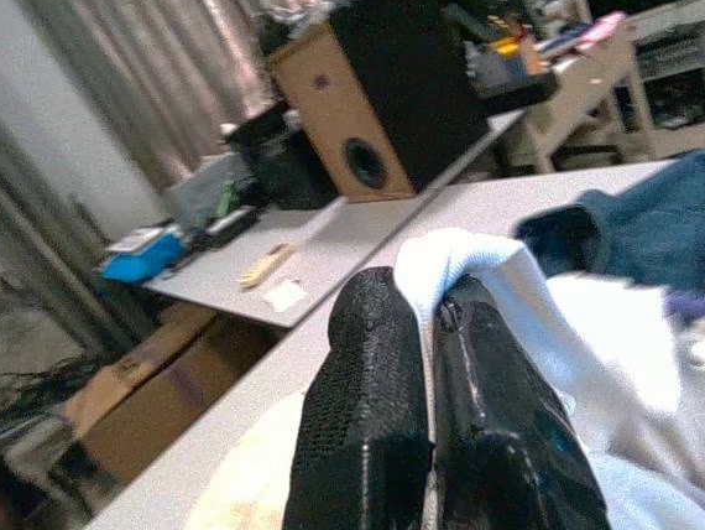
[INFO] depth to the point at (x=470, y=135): 39in
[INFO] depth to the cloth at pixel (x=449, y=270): 3in
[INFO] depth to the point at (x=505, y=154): 43in
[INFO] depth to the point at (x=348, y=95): 35in
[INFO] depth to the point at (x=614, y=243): 12in
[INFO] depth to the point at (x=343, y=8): 32in
